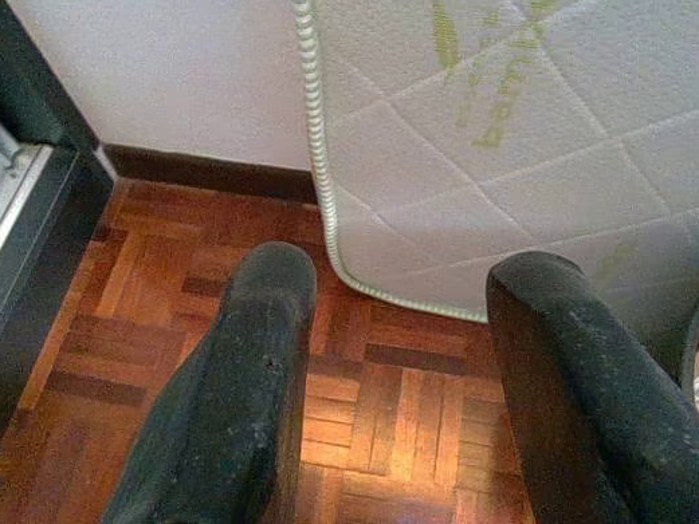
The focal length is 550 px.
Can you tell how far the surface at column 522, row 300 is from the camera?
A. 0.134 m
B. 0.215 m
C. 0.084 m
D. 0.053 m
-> C. 0.084 m
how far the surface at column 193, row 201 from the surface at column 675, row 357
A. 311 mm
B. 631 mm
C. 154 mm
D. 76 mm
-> B. 631 mm
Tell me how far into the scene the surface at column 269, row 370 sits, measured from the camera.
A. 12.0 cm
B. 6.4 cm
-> B. 6.4 cm
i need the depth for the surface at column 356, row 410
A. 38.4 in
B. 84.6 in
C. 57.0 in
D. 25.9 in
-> D. 25.9 in
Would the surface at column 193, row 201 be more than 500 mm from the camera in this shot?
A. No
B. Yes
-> B. Yes
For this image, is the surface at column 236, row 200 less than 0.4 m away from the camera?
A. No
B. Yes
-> A. No
